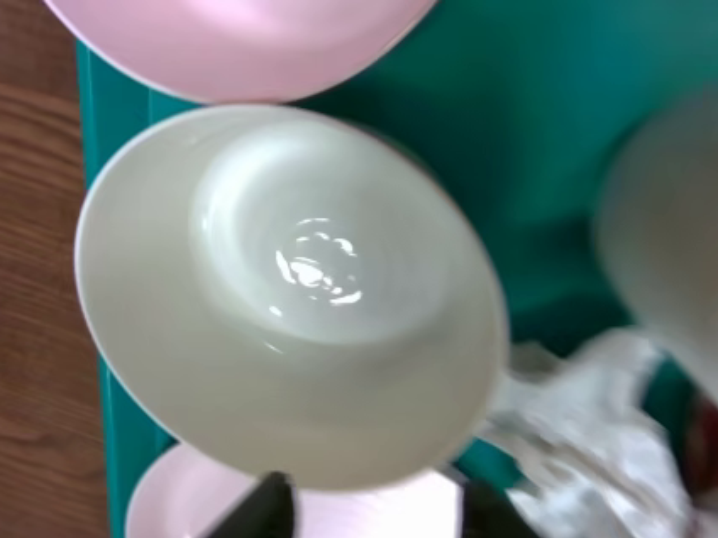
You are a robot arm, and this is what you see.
distance left right from fingers to the pink bowl at 217,51? 4.5 cm to the left
How far forward along the tool axis does the pink bowl at 217,51 sit relative to the gripper's fingertips? 9.9 cm
up or down in the picture so the gripper points at the pink bowl at 217,51 up
